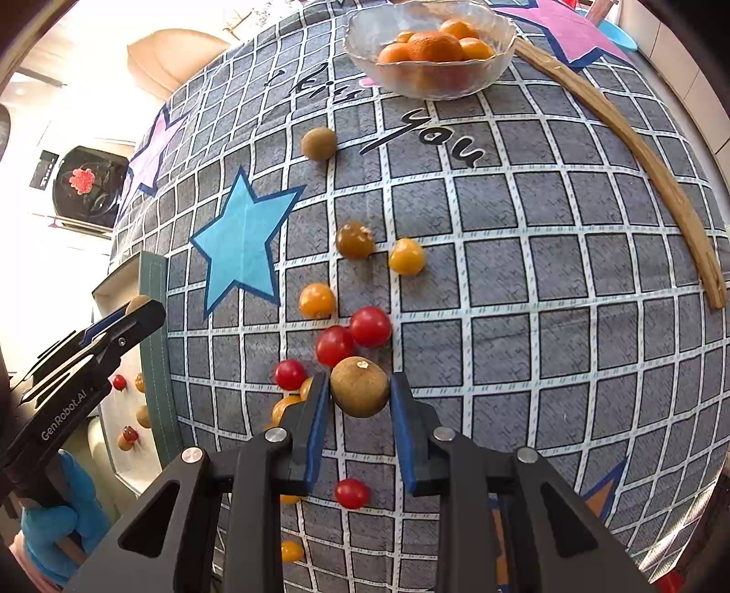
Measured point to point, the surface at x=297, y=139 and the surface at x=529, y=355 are 9.1 inches apart.
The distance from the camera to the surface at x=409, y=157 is 6.5 inches.
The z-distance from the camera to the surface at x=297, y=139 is 7.8 inches.
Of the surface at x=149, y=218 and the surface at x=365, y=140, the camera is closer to the surface at x=365, y=140.
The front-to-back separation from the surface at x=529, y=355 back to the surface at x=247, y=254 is 2.9 inches.
